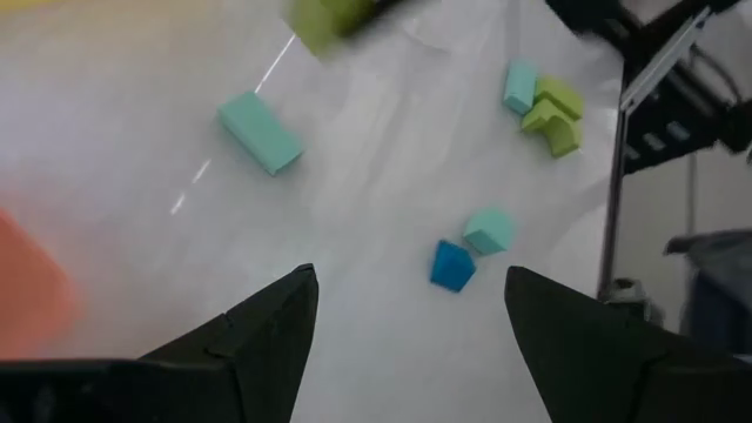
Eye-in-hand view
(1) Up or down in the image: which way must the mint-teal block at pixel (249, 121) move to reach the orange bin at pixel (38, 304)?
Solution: down
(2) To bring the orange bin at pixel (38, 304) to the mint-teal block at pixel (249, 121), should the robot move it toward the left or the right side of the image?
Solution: right
